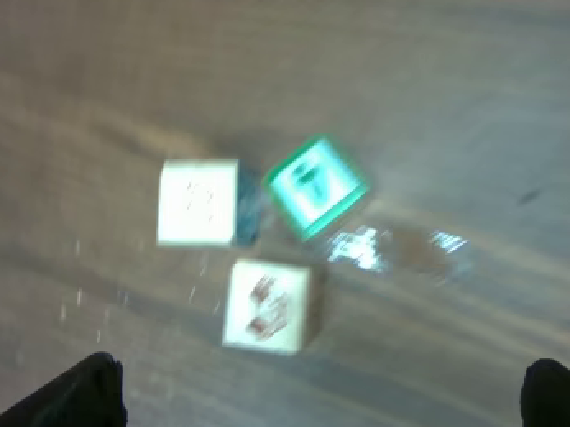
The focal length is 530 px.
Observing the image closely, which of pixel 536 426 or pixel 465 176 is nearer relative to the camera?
pixel 536 426

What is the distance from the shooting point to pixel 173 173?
0.21 metres

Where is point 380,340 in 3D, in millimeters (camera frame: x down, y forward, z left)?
(52, 219, -40)

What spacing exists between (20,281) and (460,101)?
21.4 centimetres

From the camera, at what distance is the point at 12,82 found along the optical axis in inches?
10.50

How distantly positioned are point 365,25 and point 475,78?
0.176ft

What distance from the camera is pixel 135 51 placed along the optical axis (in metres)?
0.25

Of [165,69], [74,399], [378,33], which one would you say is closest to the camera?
[74,399]

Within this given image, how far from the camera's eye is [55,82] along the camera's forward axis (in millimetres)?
261

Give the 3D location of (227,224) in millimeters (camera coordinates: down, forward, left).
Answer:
(4, 204, 21)

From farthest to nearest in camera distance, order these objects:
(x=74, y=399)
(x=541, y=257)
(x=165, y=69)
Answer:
(x=165, y=69)
(x=541, y=257)
(x=74, y=399)

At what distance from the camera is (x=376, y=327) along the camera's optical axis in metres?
0.22

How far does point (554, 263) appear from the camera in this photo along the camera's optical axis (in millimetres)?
205

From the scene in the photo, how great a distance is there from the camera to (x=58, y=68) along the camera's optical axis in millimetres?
262

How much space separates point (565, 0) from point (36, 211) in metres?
0.25

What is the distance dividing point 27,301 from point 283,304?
130 millimetres

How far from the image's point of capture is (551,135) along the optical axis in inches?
8.22

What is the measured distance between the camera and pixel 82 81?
0.847 feet

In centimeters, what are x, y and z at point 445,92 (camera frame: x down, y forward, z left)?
(-5.1, 22.0, -6.9)

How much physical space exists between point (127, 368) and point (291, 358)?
0.07 m

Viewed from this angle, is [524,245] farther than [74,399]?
Yes

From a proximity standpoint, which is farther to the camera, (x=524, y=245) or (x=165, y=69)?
(x=165, y=69)

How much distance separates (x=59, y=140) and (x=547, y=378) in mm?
237
